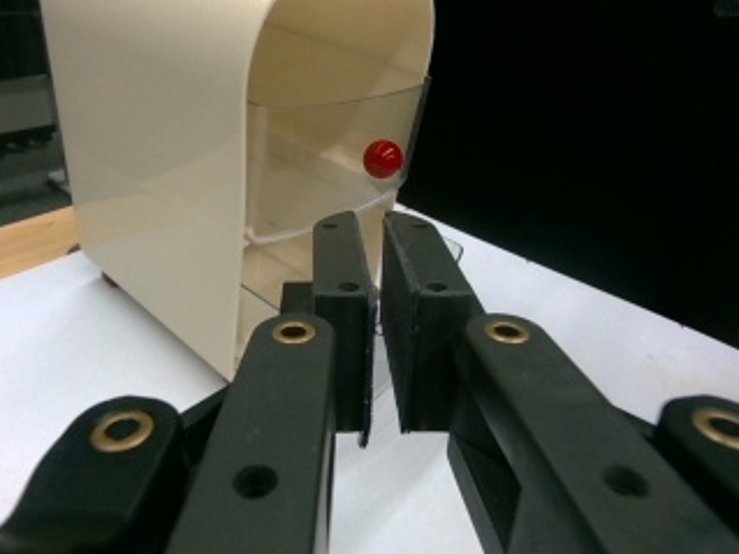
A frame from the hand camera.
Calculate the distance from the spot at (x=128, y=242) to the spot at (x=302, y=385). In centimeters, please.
24.1 centimeters
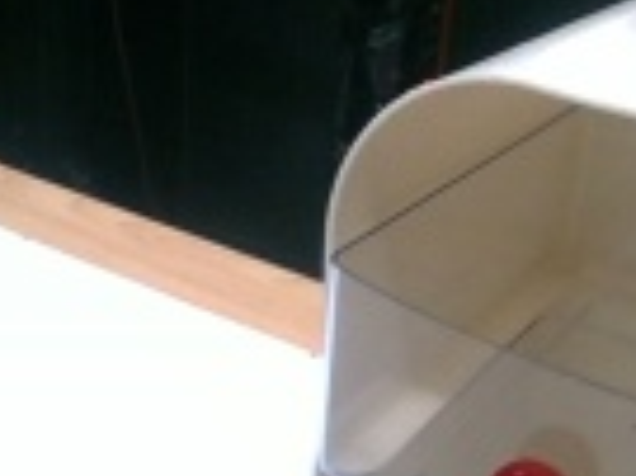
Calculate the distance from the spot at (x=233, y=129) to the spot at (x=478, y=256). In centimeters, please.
158.5 centimeters
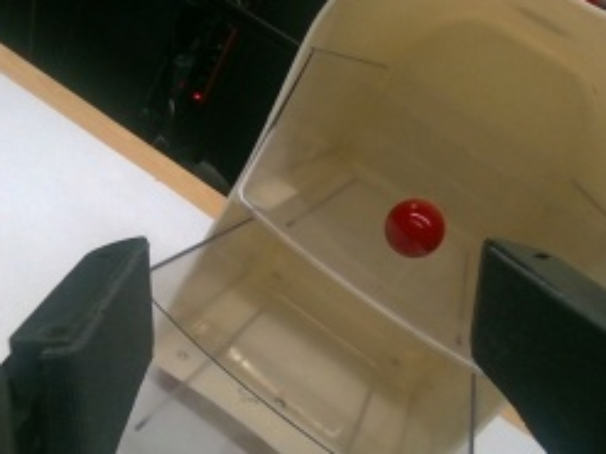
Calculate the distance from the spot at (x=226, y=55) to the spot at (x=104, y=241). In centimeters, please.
188.1 centimeters
